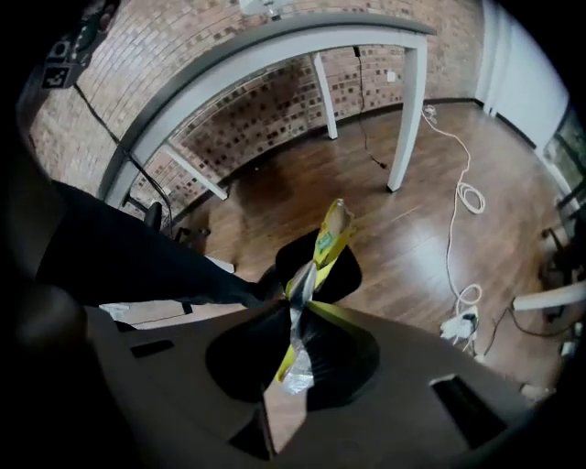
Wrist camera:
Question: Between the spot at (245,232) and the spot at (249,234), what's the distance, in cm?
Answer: Somewhere around 3.8 cm.

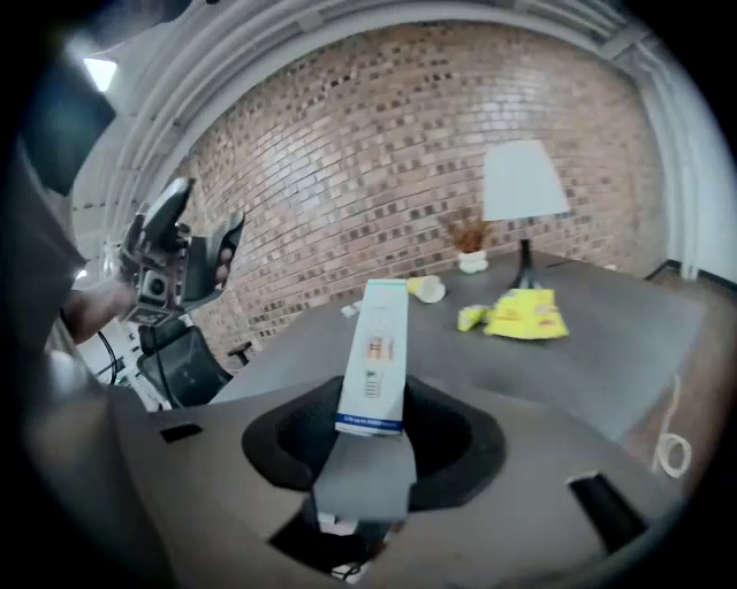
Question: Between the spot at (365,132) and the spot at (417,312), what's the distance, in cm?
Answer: Somewhere around 91.3 cm.

